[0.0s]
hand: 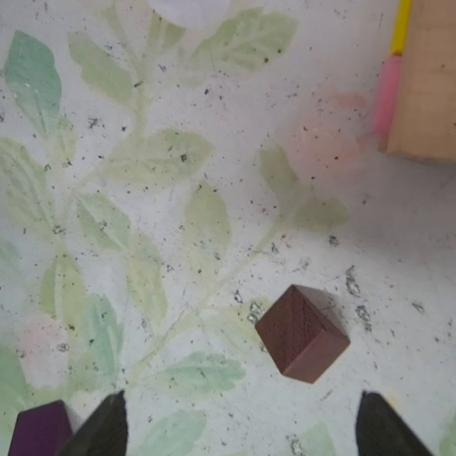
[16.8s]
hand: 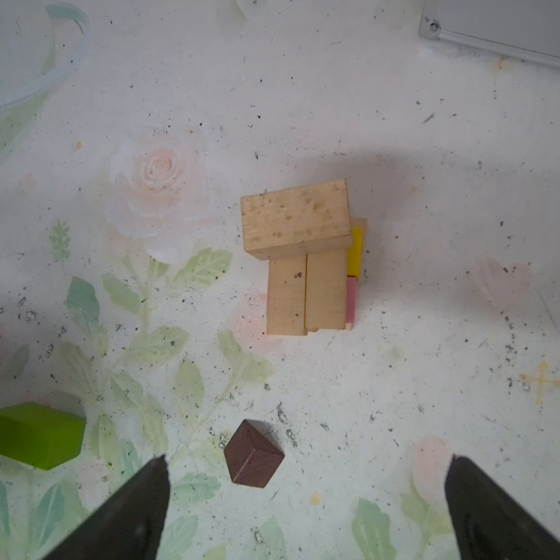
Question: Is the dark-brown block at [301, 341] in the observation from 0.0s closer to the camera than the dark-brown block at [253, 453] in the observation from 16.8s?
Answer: yes

